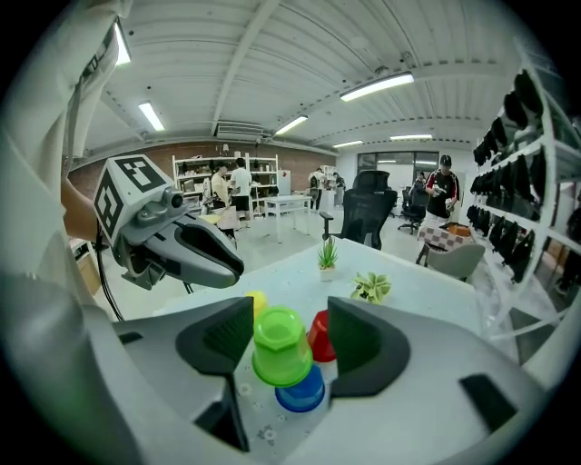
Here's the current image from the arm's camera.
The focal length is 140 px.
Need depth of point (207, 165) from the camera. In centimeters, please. 316 centimeters
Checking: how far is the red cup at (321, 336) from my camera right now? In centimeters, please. 17 centimeters
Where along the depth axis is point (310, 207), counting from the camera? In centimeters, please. 266 centimeters
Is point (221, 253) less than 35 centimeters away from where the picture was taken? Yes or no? yes
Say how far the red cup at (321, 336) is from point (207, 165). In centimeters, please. 423 centimeters
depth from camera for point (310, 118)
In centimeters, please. 303 centimeters
